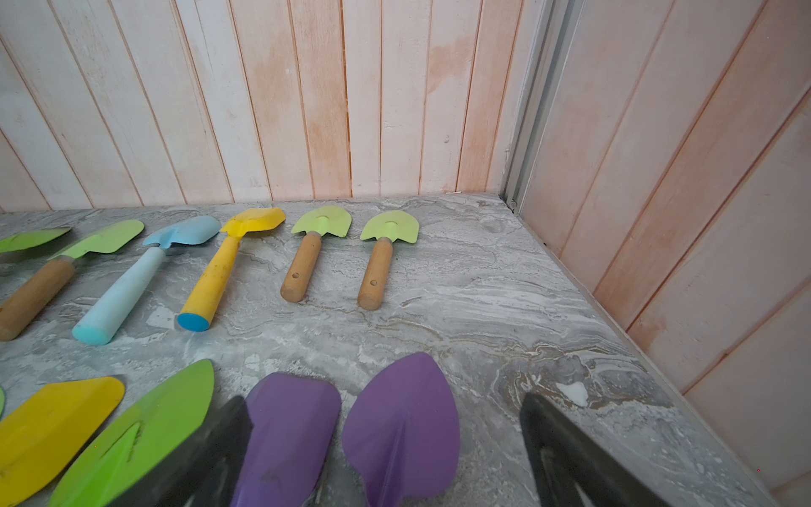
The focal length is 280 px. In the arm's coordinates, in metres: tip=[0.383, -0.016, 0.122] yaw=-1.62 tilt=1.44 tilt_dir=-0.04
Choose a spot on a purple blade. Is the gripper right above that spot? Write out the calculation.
Purple blade: pixel (401, 428)
Going straight down, the gripper lands: below the picture
Offset right in the picture ≈ 0.005 m
Offset up in the picture ≈ 0.036 m
Picture right, in the arm's axes = (cos(yaw), sin(yaw)) = (cos(-1.62), sin(-1.62)) = (-0.049, -0.999)
Picture up, in the arm's axes = (-sin(yaw), cos(yaw)) = (0.999, -0.049)
Move = offset right × picture right + offset up × picture up = 0.005 × (-0.049, -0.999) + 0.036 × (0.999, -0.049) = (0.036, -0.007) m
Target = tip + move = (0.383, -0.016) + (0.036, -0.007) = (0.419, -0.023) m
Distance to move = √(0.036² + (-0.007)²) = 0.037 m
Lined up (within 0.02 m)? 0.037 ≥ 0.02, so no
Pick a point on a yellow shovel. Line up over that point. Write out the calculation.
Yellow shovel: pixel (257, 219)
Going straight down, the gripper lands: below the picture
Offset right in the picture ≈ -0.167 m
Offset up in the picture ≈ 0.260 m
Picture right, in the arm's axes = (cos(yaw), sin(yaw)) = (cos(-1.62), sin(-1.62)) = (-0.049, -0.999)
Picture up, in the arm's axes = (-sin(yaw), cos(yaw)) = (0.999, -0.049)
Move = offset right × picture right + offset up × picture up = -0.167 × (-0.049, -0.999) + 0.260 × (0.999, -0.049) = (0.268, 0.154) m
Target = tip + move = (0.383, -0.016) + (0.268, 0.154) = (0.651, 0.138) m
Distance to move = √(0.268² + 0.154²) = 0.309 m
Lined up before the move (within 0.02 m)? 0.309 ≥ 0.02, so no
